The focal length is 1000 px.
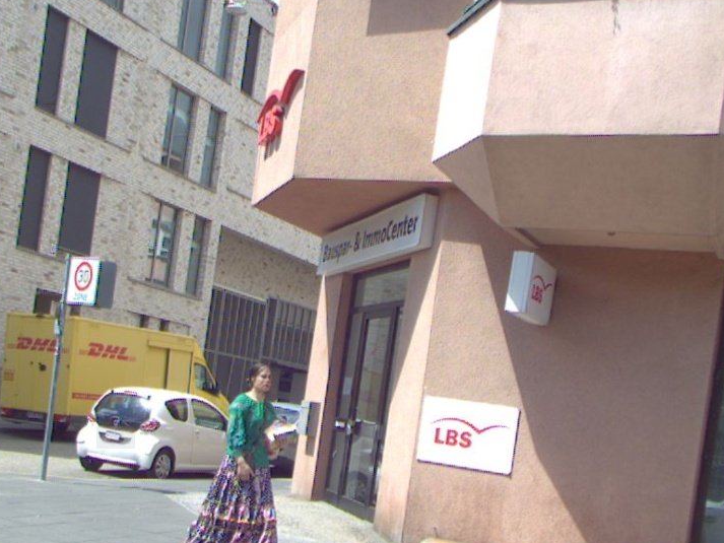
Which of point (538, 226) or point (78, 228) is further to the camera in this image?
point (78, 228)

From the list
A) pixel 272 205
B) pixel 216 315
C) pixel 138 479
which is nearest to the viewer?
pixel 272 205

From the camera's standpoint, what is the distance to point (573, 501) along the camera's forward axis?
30.4 feet

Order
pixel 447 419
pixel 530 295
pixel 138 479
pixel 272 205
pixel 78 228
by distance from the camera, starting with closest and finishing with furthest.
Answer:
1. pixel 530 295
2. pixel 447 419
3. pixel 272 205
4. pixel 138 479
5. pixel 78 228

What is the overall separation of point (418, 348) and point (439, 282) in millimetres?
681

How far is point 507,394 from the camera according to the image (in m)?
9.71

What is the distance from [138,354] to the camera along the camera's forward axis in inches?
918

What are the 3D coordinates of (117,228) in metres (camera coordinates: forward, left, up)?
(28.48, 6.95, 1.12)

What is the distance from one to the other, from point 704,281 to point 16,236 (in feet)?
64.6

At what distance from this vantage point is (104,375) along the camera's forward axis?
72.8 feet

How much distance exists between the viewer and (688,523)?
348 inches

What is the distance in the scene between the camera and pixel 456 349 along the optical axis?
1006 centimetres

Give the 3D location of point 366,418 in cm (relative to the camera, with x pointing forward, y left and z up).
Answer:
(1325, -5, -189)

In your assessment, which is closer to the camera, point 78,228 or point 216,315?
point 78,228

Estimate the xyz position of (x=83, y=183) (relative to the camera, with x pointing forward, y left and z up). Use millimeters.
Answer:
(27353, 7546, 2254)

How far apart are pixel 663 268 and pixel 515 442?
79.6 inches

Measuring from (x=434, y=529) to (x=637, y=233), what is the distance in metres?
3.36

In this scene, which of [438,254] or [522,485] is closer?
[522,485]

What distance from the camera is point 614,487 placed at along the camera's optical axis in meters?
9.15

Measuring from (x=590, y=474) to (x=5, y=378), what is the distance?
16.3 meters

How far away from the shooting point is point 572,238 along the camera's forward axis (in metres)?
9.33

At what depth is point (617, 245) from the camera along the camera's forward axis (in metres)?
9.44

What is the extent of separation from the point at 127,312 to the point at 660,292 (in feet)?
71.8
